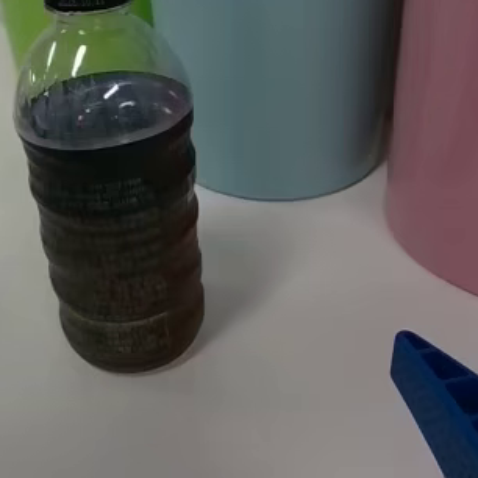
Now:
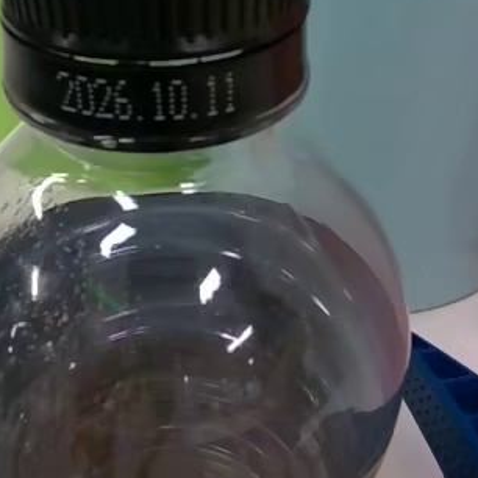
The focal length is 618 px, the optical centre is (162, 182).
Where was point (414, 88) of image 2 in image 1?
[265, 45]
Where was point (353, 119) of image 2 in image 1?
[237, 66]
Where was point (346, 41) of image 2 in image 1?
[225, 20]
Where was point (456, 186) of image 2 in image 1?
[305, 106]
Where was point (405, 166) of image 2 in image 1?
[271, 93]
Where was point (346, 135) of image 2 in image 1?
[235, 76]
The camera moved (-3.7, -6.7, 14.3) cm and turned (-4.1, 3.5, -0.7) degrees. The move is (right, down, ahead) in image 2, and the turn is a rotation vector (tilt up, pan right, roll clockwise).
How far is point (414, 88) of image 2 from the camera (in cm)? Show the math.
Same point in image 1: (265, 45)
Lens distortion: small
Without the rotation = (265, 45) rotated by (4.1, -3.5, 0.7) degrees = (230, 0)
Shift in x = 230 − 414 = -184 px
Pixels from centre = 230 − 162 = 68 px
Depth = (focal length × move right − pixels from centre × move ahead) / shift = (618 × (-3.7) − 68 × 14.3) / (-184) = (-2286.6 − 972.4) / (-184) = -3259 / (-184) = 17.7 cm
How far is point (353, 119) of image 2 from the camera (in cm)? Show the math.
Same point in image 1: (237, 66)
Lens distortion: small
Without the rotation = (237, 66) rotated by (4.1, -3.5, 0.7) degrees = (202, 21)
Shift in x = 202 − 353 = -151 px
Pixels from centre = 202 − 162 = 40 px
Depth = (focal length × move right − pixels from centre × move ahead) / shift = (618 × (-3.7) − 40 × 14.3) / (-151) = (-2286.6 − 572) / (-151) = -2858.6 / (-151) = 18.9 cm
